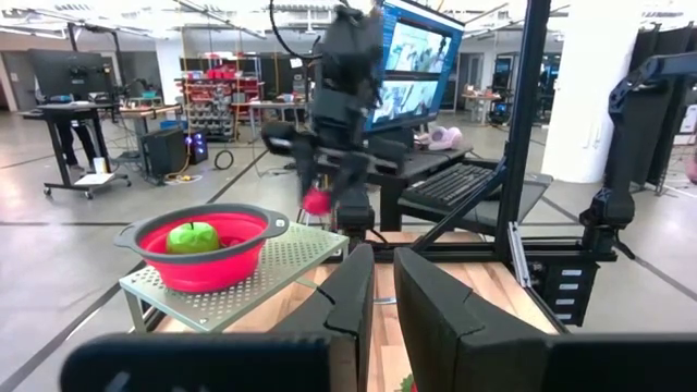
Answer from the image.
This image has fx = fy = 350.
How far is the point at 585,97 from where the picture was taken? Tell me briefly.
Its depth is about 3.15 m.
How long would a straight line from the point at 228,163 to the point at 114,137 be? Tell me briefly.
About 1.43 m apart.
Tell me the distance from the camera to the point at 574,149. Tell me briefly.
3.31 m from the camera.
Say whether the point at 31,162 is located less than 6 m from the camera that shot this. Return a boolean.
true
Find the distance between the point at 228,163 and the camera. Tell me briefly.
Estimated at 3.63 m.
